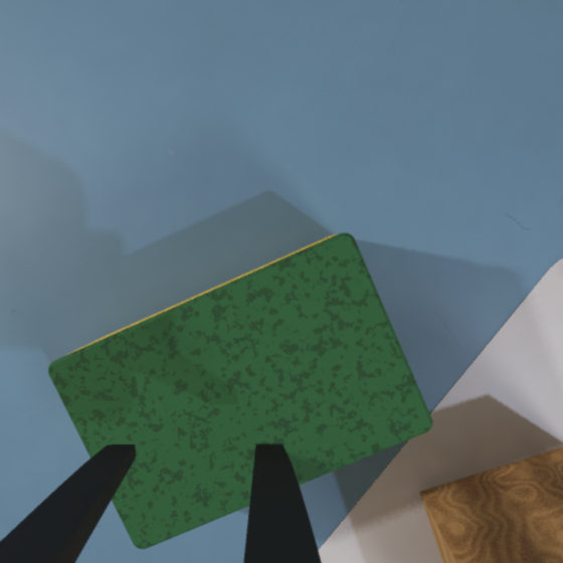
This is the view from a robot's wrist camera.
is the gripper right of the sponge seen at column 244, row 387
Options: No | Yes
No
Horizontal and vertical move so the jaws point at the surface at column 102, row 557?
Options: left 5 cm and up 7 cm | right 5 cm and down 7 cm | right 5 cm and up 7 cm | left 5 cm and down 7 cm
left 5 cm and down 7 cm
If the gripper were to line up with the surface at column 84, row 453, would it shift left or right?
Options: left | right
left
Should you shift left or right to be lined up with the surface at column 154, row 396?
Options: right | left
left
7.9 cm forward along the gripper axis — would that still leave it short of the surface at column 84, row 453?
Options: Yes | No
No
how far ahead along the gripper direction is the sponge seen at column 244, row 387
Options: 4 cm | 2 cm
2 cm
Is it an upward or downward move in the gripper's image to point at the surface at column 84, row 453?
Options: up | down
down
